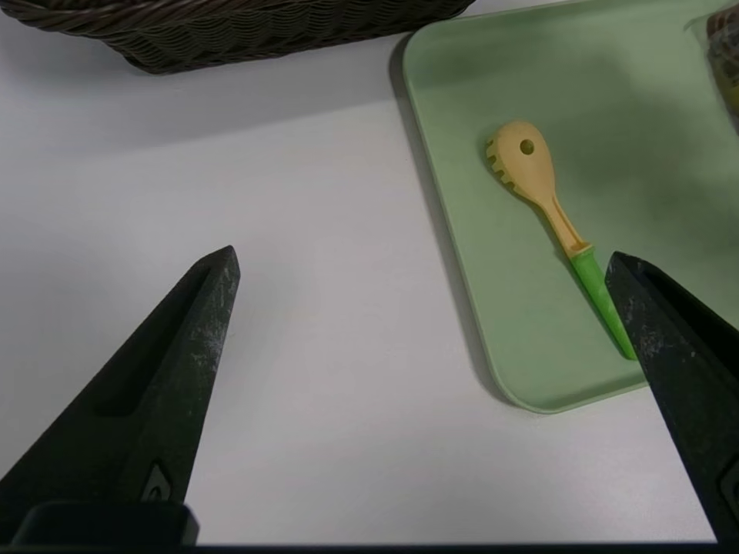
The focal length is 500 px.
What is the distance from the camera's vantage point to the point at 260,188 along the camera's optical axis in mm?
319

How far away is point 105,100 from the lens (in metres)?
0.325

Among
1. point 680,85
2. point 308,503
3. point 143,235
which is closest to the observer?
point 308,503

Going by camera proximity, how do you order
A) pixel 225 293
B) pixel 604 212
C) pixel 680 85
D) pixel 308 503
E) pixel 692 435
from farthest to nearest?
pixel 680 85
pixel 604 212
pixel 308 503
pixel 225 293
pixel 692 435

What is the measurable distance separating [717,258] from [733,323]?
0.045 m

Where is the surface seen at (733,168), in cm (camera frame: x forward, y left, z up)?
(34.3, -26.0, 7.7)

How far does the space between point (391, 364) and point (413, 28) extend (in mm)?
233

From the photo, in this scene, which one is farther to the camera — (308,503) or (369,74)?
(369,74)

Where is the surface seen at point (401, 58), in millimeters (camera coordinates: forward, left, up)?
(346, -23, 152)

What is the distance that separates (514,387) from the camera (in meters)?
0.301

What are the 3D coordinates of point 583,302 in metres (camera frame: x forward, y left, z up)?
(0.315, -0.138, -0.016)

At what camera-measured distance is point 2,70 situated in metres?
0.324

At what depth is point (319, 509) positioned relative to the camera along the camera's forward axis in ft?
0.923

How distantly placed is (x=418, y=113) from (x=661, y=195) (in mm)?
177

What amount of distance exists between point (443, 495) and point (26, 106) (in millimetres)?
355

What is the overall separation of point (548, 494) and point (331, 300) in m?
0.174

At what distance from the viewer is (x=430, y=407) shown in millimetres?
297

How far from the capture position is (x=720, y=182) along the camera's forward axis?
1.117 feet

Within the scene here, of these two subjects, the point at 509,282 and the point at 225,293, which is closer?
the point at 225,293

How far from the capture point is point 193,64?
0.323m

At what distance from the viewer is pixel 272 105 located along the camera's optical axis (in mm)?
332

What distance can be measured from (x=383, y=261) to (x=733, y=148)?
0.268 m

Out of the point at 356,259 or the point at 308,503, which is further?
the point at 356,259
